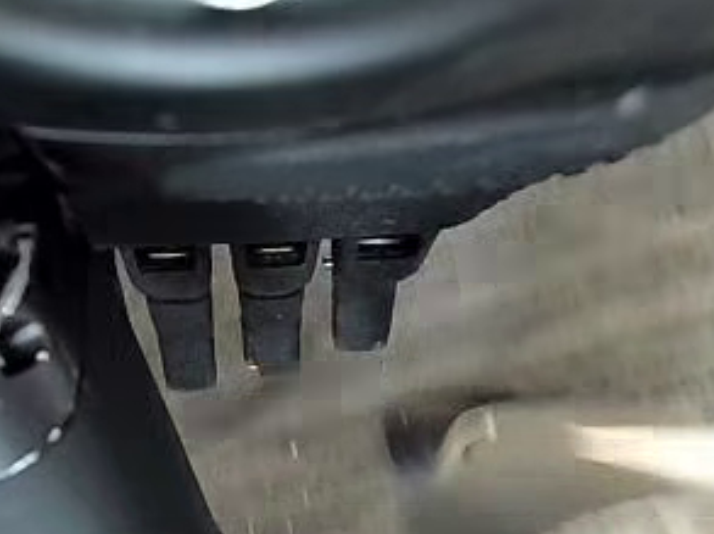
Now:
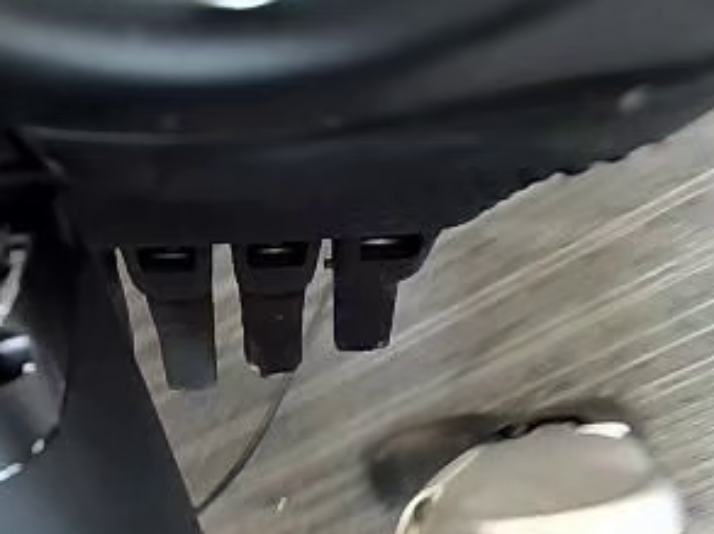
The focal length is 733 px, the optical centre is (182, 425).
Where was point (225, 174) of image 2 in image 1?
on the gripper
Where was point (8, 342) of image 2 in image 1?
moved
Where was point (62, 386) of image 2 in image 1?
on the gripper
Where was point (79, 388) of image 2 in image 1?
on the gripper
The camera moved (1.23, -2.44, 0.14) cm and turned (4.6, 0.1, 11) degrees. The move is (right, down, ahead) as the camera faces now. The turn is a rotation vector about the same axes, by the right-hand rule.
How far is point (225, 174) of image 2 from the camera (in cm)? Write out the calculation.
Same point in image 1: it moves with the camera, so can't triangulate
Depth by eye ≈ 6.5 cm
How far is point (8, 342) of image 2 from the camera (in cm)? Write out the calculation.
Same point in image 1: it moved, so can't triangulate
Depth by eye ≈ 6.4 cm
